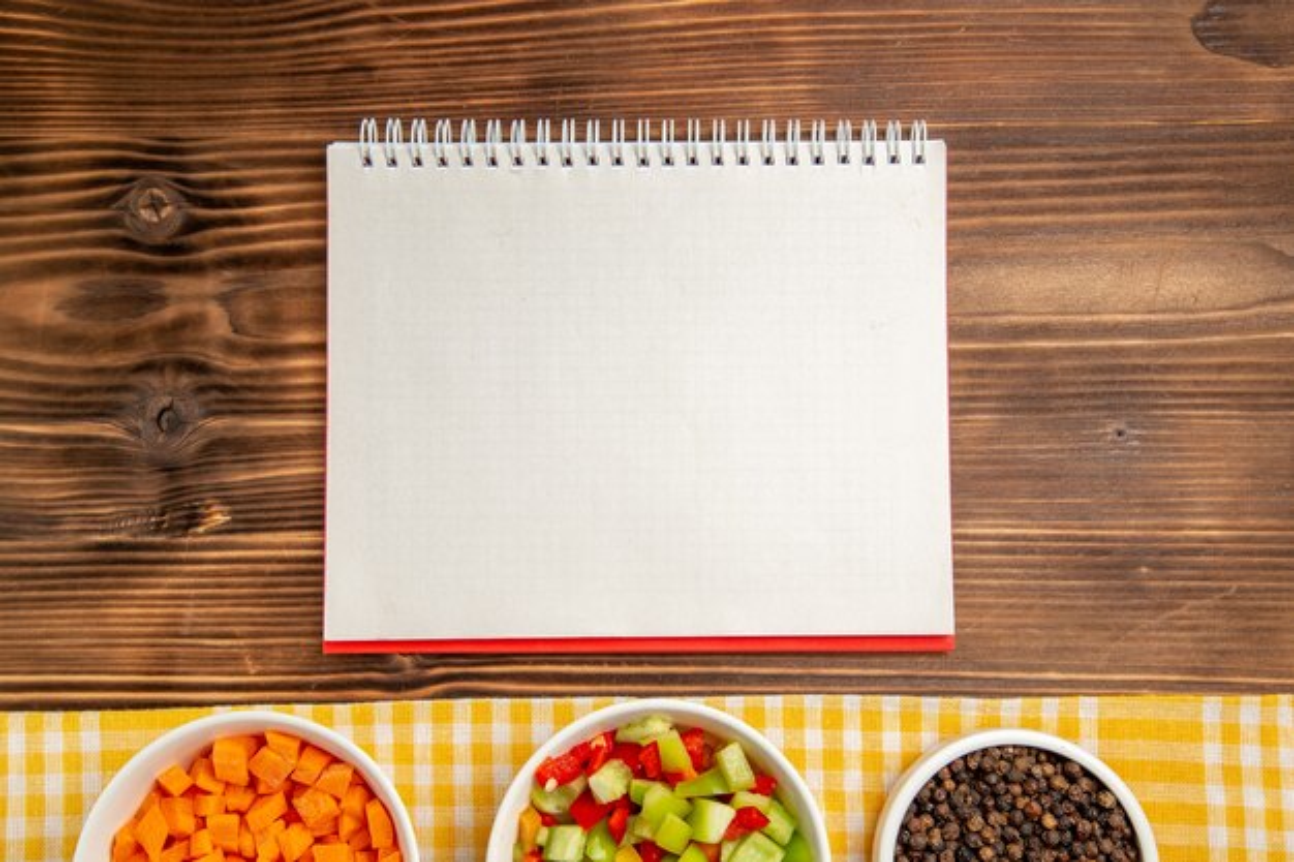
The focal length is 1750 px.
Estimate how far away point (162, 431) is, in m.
0.58
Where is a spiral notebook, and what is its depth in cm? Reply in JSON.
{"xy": [635, 387], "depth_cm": 57.9}
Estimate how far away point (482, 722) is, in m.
0.57
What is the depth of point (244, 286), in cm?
58.4
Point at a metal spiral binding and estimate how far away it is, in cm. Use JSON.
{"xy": [637, 147], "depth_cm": 58.1}
